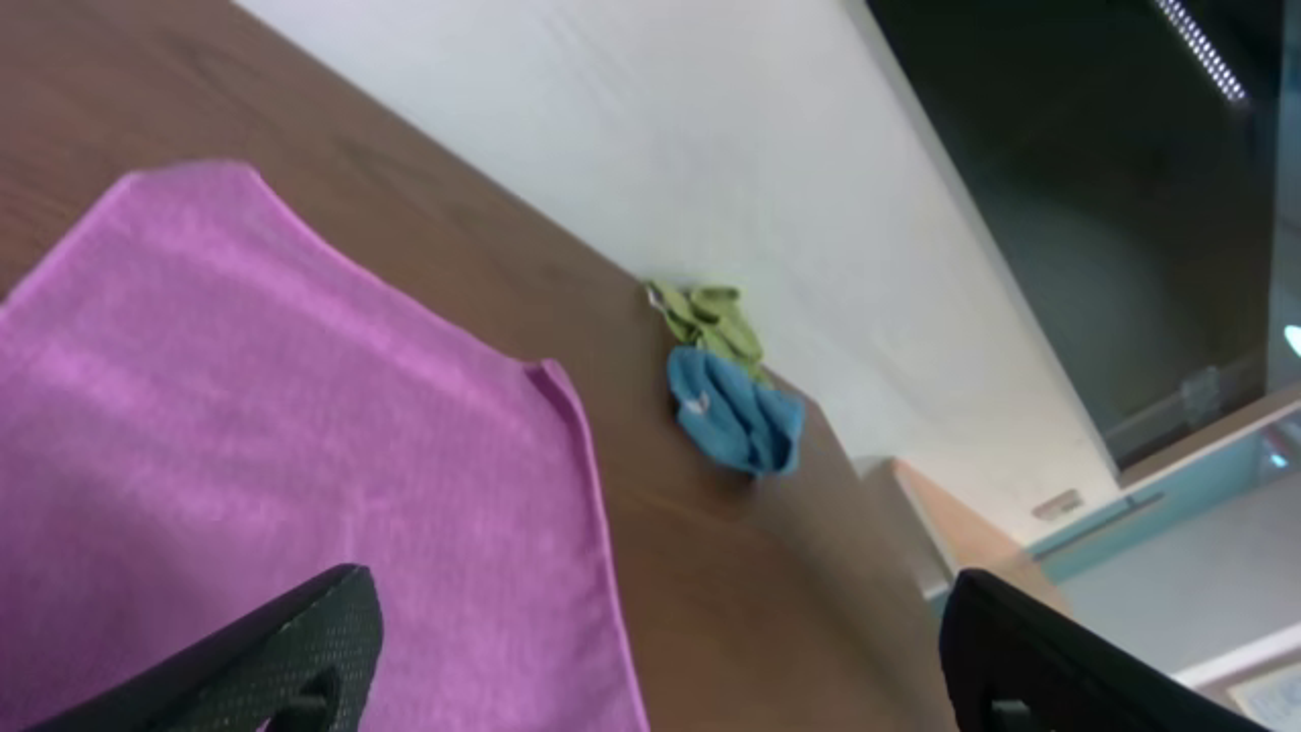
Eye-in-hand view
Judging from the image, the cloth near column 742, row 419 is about 16 cm long.
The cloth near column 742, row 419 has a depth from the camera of 71 cm.
